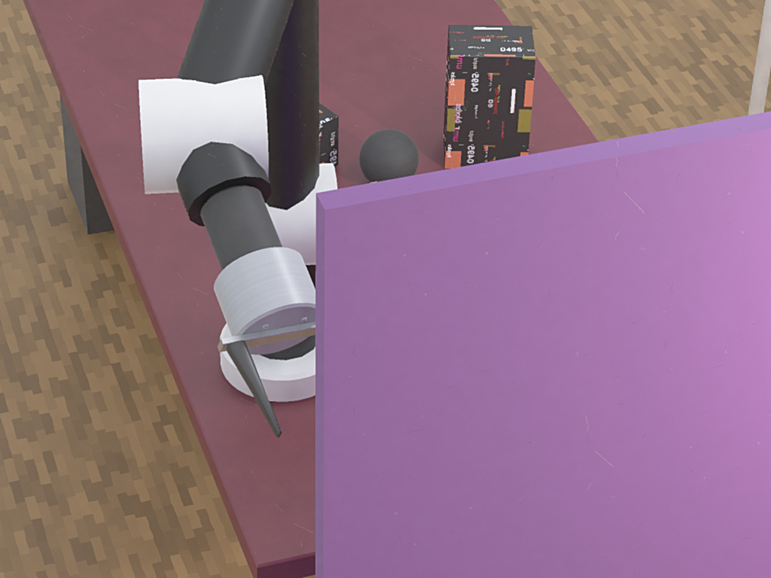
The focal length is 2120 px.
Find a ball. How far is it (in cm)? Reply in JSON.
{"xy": [388, 156], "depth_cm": 232.8}
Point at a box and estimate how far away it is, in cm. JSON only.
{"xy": [488, 93], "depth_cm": 234.3}
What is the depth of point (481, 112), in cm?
235.8
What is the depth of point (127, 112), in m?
2.483
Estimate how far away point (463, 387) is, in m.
1.531
